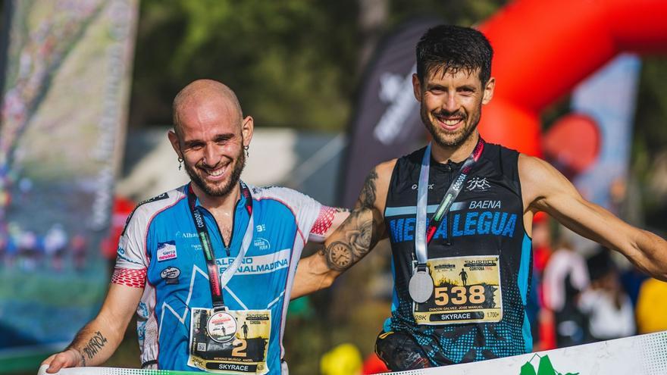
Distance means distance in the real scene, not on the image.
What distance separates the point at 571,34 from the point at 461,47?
1027 cm

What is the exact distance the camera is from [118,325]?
766cm

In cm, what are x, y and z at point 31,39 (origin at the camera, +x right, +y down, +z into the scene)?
(-297, -146, 1805)

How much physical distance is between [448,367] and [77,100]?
39.2 feet

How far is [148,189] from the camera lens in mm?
29891

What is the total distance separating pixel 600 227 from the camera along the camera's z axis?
7187 mm

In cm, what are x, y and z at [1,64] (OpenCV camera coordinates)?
(-322, -120, 1781)

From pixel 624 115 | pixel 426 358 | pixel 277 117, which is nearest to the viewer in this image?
pixel 426 358

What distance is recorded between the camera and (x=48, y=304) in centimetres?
1855

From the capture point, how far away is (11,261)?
59.6ft

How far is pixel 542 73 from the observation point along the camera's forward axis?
707 inches

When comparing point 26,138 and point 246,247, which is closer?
point 246,247

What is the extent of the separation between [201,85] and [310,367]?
46.7 feet

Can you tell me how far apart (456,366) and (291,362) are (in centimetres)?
1475

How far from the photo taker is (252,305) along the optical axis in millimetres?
7543

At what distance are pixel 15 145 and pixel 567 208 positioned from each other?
11.5 metres

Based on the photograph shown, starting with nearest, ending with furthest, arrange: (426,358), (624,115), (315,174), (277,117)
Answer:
(426,358) → (624,115) → (315,174) → (277,117)

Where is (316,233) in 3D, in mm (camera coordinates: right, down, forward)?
(-77, 208, 8266)

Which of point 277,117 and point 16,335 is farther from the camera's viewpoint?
point 277,117

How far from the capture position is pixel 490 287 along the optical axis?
7227 mm

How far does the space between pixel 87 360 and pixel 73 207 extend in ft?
37.3

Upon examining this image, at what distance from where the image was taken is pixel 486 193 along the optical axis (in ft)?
24.4

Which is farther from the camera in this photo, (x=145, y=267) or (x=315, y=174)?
(x=315, y=174)
